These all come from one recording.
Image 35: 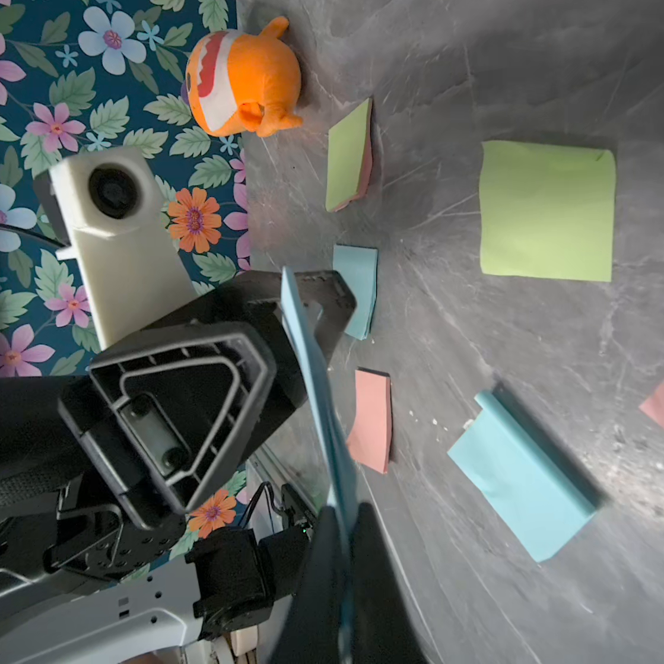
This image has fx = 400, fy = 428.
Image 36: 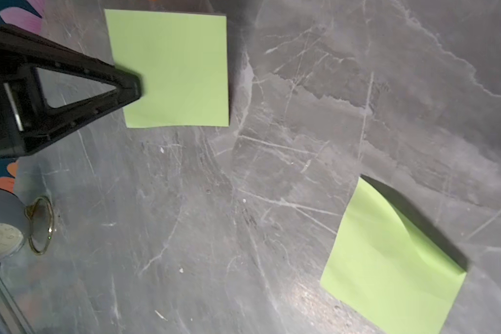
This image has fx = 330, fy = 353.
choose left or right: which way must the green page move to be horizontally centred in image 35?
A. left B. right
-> A
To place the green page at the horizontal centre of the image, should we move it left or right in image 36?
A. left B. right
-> B
